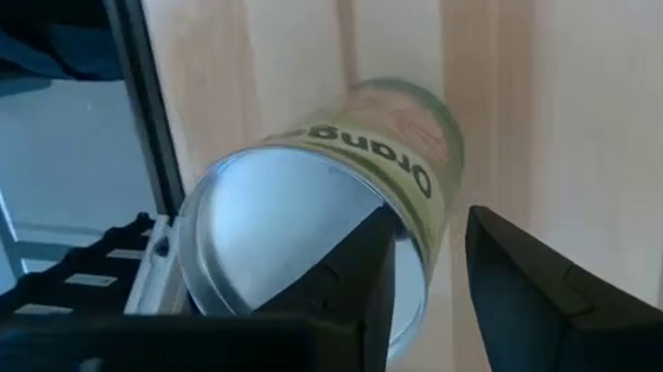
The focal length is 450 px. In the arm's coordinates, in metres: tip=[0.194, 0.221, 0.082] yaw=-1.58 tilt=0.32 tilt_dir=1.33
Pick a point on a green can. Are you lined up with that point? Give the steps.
Green can: at (370, 154)
Spot straight below the gripper: (433, 227)
Offset right in the picture: about -0.014 m
Offset up in the picture: about 0.019 m
Picture right, in the arm's axes = (cos(yaw), sin(yaw)) = (cos(-1.58), sin(-1.58)) = (-0.009, -1.000)
Picture up, in the arm's axes = (-sin(yaw), cos(yaw)) = (1.000, -0.009)
Move = offset right * picture right + offset up * picture up = -0.014 * (-0.009, -1.000) + 0.019 * (1.000, -0.009) = (0.019, 0.014) m
Target = tip + move = (0.194, 0.221) + (0.019, 0.014) = (0.213, 0.235) m
Length of the move = sqrt(0.019^2 + 0.014^2) = 0.024 m
Lined up (within 0.02 m)? 0.024 >= 0.02, so no
